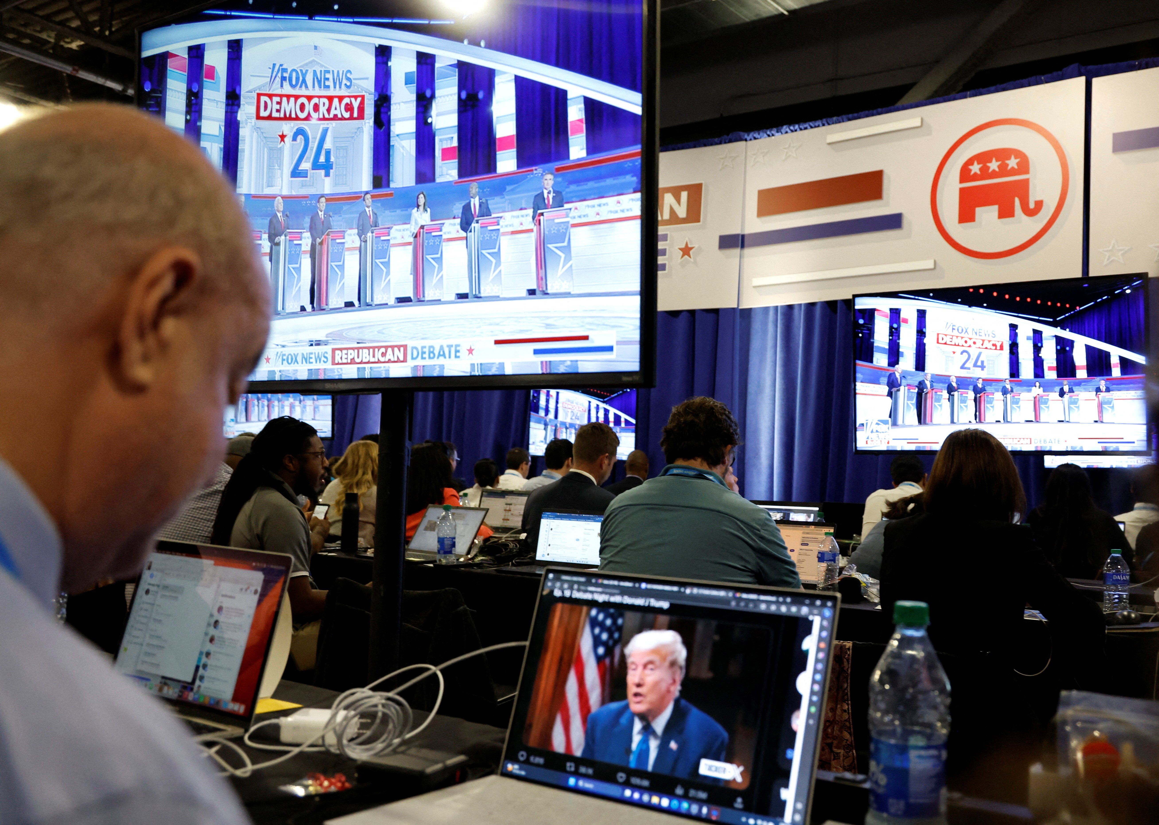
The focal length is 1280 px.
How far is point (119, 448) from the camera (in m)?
0.977
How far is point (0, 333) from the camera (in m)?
0.966
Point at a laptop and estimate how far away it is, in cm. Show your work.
Location: (205, 632)
Edges: (194, 736), (217, 548)
Apparent span = √((217 − 194)² + (736 − 548)²) = 189 px
True span ≈ 21.0 cm
Depth = focal length × true span / apparent span = 1280 × 21.0 / 189 = 142.2 cm
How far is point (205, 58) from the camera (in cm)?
160.0
